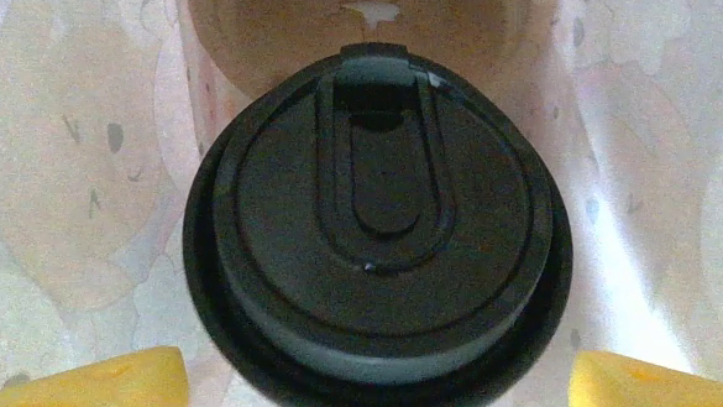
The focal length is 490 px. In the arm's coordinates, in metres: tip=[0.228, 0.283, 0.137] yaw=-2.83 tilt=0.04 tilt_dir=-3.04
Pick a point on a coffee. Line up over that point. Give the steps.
Coffee: pixel (376, 257)
Where the gripper would land: (378, 373)
Gap right in the image: about -0.001 m
Gap up in the image: about 0.021 m
Image right, in the arm's axes = (cos(yaw), sin(yaw)) = (cos(-2.83), sin(-2.83)) = (-0.952, -0.307)
Image up, in the arm's axes = (-sin(yaw), cos(yaw)) = (0.307, -0.952)
Move = gap right * image right + gap up * image up = -0.001 * (-0.952, -0.307) + 0.021 * (0.307, -0.952) = (0.007, -0.020) m
Goal = tip + move = (0.228, 0.283) + (0.007, -0.020) = (0.235, 0.263) m
Length of the move = sqrt(0.007^2 + (-0.020)^2) = 0.021 m
Lined up already (within 0.02 m)? 0.021 >= 0.02, so no
